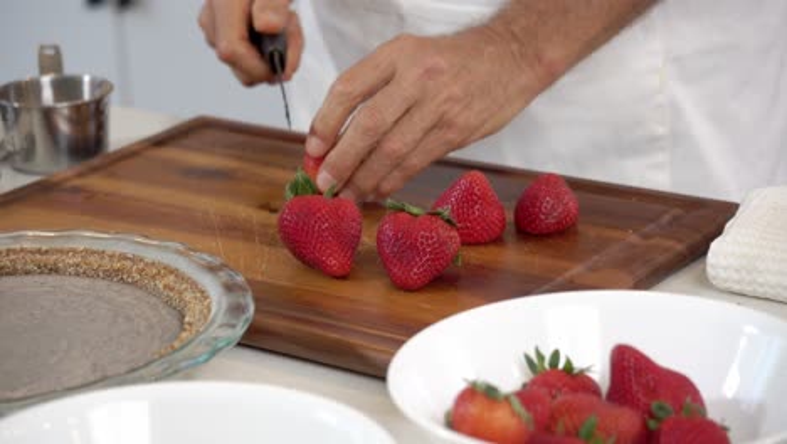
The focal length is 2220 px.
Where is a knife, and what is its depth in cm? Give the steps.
Location: (274, 59)
Endpoints: (253, 27), (291, 128)
Size in pixels = sqrt((291 - 253)^2 + (128 - 27)^2) = 108 px
True size: about 5.5 cm
Depth = focal length * true size / size in pixels = 2220 * 5.5 / 108 = 113.1 cm
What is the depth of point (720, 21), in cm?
121.0
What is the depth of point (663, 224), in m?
1.06
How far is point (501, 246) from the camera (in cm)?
103.1
